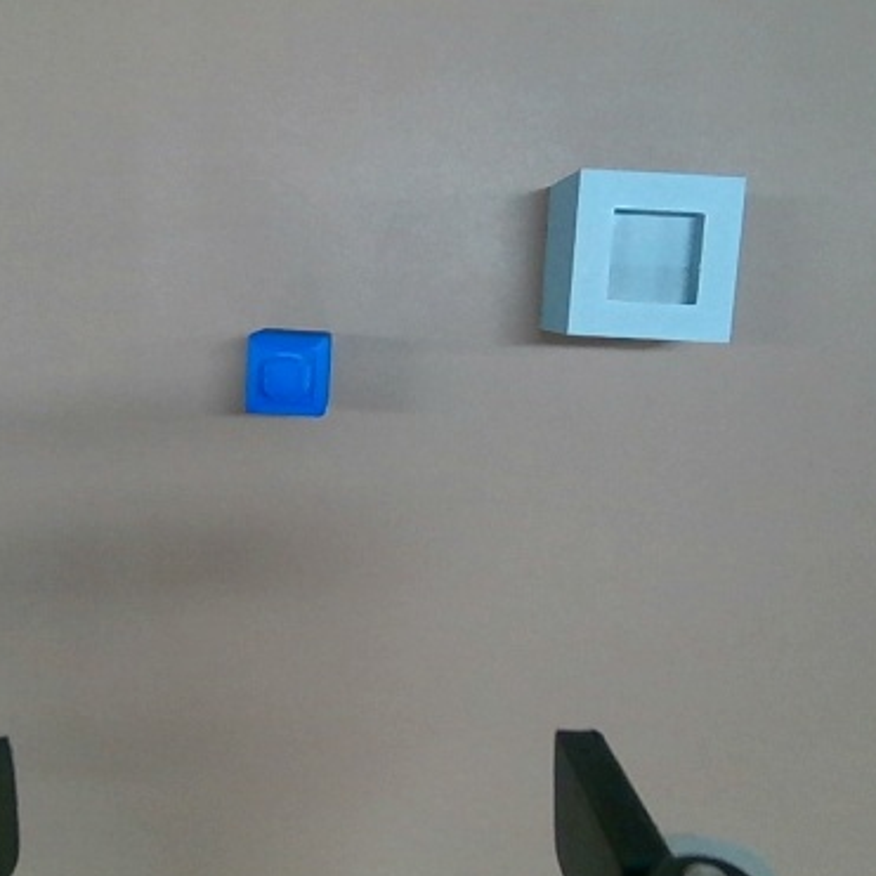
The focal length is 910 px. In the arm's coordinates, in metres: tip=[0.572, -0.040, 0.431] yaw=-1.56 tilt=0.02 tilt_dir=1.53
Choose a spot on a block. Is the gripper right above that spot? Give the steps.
Block: at (641, 246)
Where the gripper would land: (350, 410)
Error right in the picture ≈ 0.165 m
Error up in the picture ≈ 0.097 m
Picture right, in the arm's axes = (cos(yaw), sin(yaw)) = (cos(-1.56), sin(-1.56)) = (0.011, -1.000)
Picture up, in the arm's axes = (-sin(yaw), cos(yaw)) = (1.000, 0.011)
Move = error right · picture right + error up · picture up = 0.165 · (0.011, -1.000) + 0.097 · (1.000, 0.011) = (0.099, -0.164) m
Target = tip + move = (0.572, -0.040) + (0.099, -0.164) = (0.671, -0.204) m
Length of the move = √(0.099² + (-0.164)²) = 0.192 m
Lined up (within 0.02 m)? 0.192 ≥ 0.02, so no
